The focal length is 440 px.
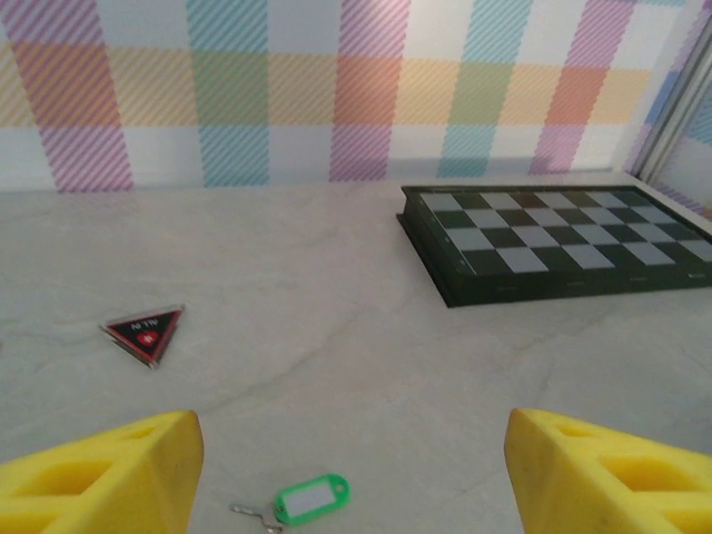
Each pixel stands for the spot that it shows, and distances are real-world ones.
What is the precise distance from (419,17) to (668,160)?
547mm

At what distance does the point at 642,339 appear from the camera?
420 mm

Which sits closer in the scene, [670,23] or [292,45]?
[292,45]

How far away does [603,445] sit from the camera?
73 millimetres

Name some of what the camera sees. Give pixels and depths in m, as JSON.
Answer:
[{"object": "tiny mint-green-headed key", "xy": [312, 497], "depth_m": 0.269}]

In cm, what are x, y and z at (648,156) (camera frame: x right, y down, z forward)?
(54.6, -20.5, 79.1)

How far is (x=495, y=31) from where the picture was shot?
58.4 centimetres

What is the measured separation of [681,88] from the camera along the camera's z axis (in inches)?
28.43

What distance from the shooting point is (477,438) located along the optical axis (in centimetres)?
31.6

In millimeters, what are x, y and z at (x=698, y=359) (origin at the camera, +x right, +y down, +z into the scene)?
(327, 86, 406)

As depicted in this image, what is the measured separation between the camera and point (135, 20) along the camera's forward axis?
464 mm

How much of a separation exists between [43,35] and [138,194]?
0.186 meters

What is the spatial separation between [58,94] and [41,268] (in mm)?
207

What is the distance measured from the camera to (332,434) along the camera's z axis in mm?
308

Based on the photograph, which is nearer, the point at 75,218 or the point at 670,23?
the point at 75,218

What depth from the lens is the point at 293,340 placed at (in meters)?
0.375

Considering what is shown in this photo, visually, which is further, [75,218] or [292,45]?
[292,45]

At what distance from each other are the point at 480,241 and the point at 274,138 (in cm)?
30.4
